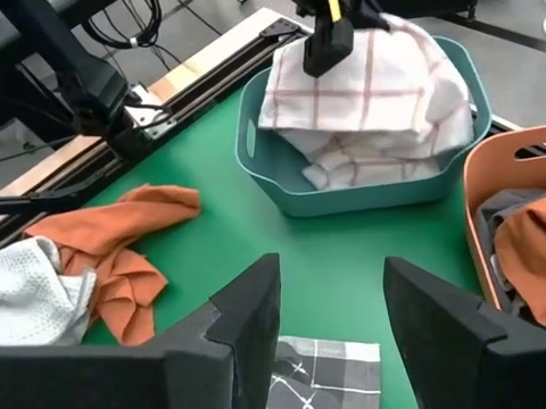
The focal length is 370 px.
The scene depth at the spot at (108, 157) is 0.670 m.
Checking the spot at (371, 76) against the spot at (135, 163), the farther from the camera turns out to be the spot at (135, 163).
The spot at (534, 98) sits 1.503 m from the camera.
The spot at (182, 122) appears at a camera distance of 0.663 m.
Of the spot at (408, 267) and the spot at (440, 40), the one farther from the camera is the spot at (440, 40).
